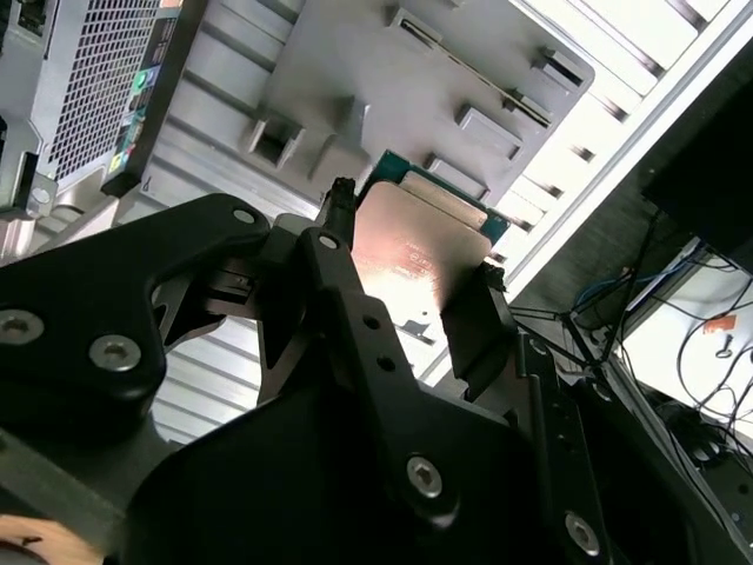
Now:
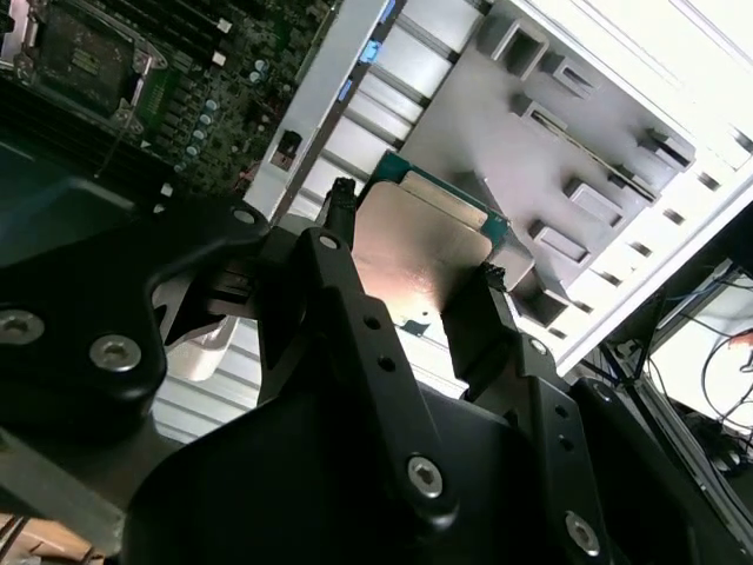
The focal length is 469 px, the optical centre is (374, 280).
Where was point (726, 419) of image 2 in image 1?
[703, 407]
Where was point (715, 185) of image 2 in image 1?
[624, 115]
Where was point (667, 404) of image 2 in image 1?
[637, 388]
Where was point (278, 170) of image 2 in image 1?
[32, 35]
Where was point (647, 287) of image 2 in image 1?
[562, 233]
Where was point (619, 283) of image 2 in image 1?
[531, 228]
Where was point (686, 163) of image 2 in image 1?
[579, 81]
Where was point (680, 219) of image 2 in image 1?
[590, 155]
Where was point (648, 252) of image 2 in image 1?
[559, 193]
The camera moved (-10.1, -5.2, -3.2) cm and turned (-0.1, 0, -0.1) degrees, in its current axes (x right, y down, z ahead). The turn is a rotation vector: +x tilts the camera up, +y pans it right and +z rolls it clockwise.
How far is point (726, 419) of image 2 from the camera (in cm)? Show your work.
In image 1: (703, 407)
Lens distortion: small
Corrected for the turn = (703, 407) rotated by (0.1, 0, 0.1) degrees = (703, 407)
Parallax in x = 703 − 726 = -23 px
Pixels from centre = 703 − 374 = 329 px
Depth = (focal length × move right − pixels from centre × move ahead) / parallax = (469 × (-10.1) − 329 × (-3.2)) / (-23) = (-4736.9 − (-1052.8)) / (-23) = -3684.1 / (-23) = 160.2 cm
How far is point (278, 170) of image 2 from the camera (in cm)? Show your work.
In image 1: (32, 35)
Lens distortion: small
Corrected for the turn = (32, 35) rotated by (0.1, 0, 0.1) degrees = (32, 33)
Parallax in x = 32 − 278 = -246 px
Pixels from centre = 32 − 374 = -342 px
Depth = (focal length × move right − pixels from centre × move ahead) / parallax = (469 × (-10.1) − (-342) × (-3.2)) / (-246) = (-4736.9 − 1094.4) / (-246) = -5831.3 / (-246) = 23.7 cm
